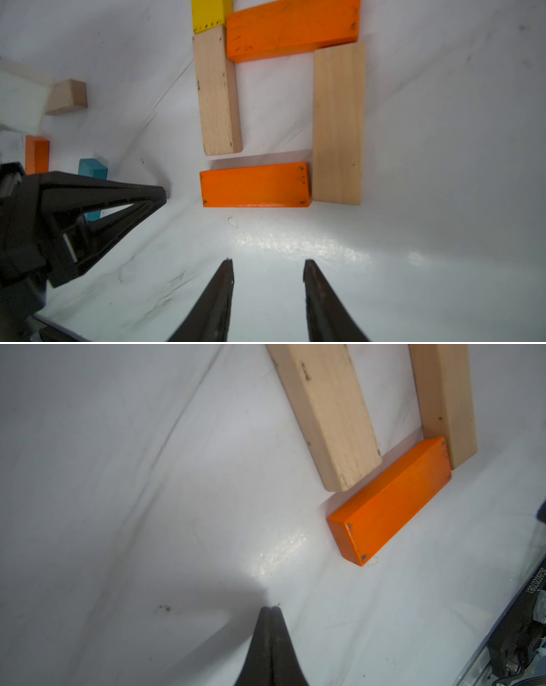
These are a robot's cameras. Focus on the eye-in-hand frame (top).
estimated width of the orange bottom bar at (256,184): 2.9 cm.
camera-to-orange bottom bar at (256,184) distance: 14.2 cm.
